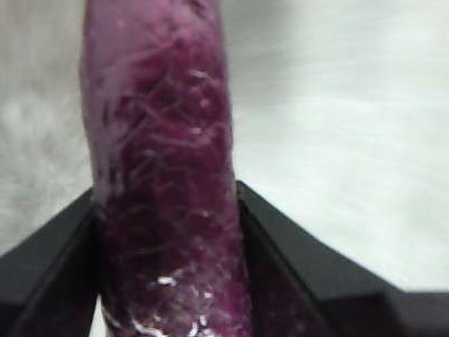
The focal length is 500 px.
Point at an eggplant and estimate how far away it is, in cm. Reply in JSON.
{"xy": [175, 295], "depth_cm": 9.3}
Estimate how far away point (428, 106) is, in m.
0.196
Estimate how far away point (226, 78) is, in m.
0.098
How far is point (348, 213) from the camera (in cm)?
19.3
